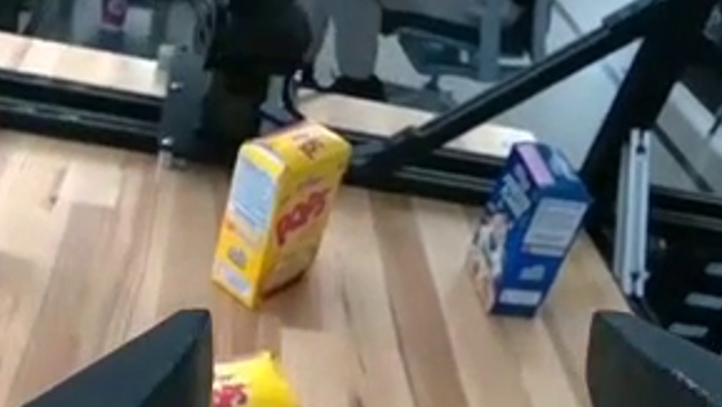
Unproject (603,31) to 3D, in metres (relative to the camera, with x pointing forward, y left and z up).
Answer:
(0.718, -0.213, 0.151)

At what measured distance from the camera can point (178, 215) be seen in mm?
660

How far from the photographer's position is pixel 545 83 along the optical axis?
0.73 metres

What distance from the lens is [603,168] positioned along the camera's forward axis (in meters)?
0.80

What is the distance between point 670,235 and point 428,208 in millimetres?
269

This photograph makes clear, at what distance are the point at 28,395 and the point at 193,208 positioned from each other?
23.6 centimetres

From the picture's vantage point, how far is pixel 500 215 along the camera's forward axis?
654 millimetres

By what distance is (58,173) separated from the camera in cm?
66.5

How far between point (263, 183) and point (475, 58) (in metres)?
2.17

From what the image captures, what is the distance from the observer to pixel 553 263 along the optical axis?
635mm

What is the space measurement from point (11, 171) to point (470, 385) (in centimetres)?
40.2

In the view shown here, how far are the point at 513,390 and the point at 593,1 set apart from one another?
129.95 inches

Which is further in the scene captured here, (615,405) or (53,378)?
(53,378)

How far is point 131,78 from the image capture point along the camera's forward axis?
0.82m

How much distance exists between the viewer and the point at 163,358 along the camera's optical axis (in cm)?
8.7

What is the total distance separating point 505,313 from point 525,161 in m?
0.13

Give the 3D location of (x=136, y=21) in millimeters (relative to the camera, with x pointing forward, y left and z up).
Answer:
(2571, 720, 583)

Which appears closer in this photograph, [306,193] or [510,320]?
[306,193]

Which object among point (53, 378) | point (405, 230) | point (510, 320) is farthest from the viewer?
point (405, 230)

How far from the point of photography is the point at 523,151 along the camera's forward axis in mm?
638

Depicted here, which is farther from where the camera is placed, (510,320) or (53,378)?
(510,320)

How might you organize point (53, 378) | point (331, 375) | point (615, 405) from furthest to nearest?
point (331, 375), point (53, 378), point (615, 405)

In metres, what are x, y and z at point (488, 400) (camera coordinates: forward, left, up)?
(0.578, -0.090, -0.140)
